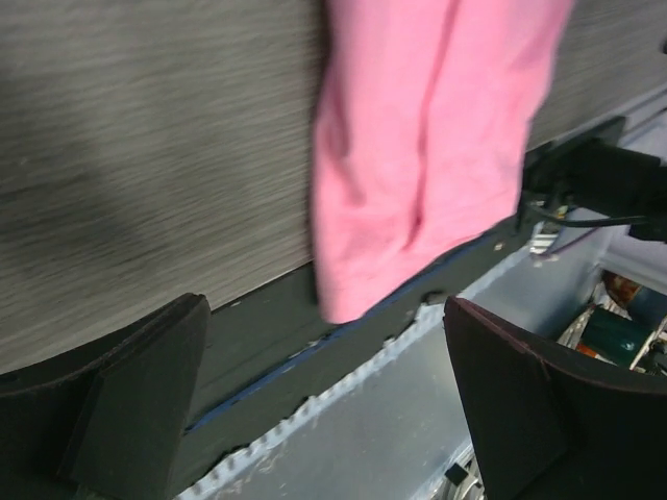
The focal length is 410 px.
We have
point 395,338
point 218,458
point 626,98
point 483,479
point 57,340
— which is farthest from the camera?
point 626,98

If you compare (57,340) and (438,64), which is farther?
(438,64)

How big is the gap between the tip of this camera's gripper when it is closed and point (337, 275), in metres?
0.059

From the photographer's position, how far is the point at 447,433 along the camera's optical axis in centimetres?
52.4

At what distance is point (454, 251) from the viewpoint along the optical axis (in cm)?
31.2

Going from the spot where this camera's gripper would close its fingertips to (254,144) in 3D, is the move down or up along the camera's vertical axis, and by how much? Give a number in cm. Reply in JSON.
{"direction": "up", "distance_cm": 6.0}

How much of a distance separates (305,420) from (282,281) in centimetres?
11.9

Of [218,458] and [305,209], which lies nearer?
[305,209]

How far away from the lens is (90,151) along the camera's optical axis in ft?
0.399

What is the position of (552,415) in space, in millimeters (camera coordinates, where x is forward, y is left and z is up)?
(77, -42, -31)

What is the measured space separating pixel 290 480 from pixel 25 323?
22.6cm

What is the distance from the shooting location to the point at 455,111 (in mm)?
227

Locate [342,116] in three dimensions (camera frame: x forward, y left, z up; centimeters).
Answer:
(17.0, -0.3, 5.7)

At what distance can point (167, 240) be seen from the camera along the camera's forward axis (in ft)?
0.496

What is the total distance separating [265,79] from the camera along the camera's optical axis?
0.490ft

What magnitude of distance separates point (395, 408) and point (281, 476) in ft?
0.409

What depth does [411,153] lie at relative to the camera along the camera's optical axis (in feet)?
0.703

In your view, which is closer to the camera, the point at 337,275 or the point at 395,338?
the point at 337,275

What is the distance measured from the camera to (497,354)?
0.102 meters

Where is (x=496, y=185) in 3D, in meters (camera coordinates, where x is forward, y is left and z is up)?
(0.282, -0.112, 0.046)

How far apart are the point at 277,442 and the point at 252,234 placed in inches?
5.99

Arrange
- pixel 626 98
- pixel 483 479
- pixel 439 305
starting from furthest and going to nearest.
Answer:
pixel 626 98 → pixel 439 305 → pixel 483 479

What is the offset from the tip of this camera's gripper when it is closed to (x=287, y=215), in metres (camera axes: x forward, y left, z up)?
(0.036, 0.018, 0.035)

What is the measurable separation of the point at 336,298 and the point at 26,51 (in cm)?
15.6

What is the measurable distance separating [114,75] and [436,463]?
58.4cm

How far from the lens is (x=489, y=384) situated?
0.108m

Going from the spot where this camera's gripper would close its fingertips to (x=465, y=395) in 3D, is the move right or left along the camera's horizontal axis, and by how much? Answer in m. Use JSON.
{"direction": "right", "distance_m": 0.044}
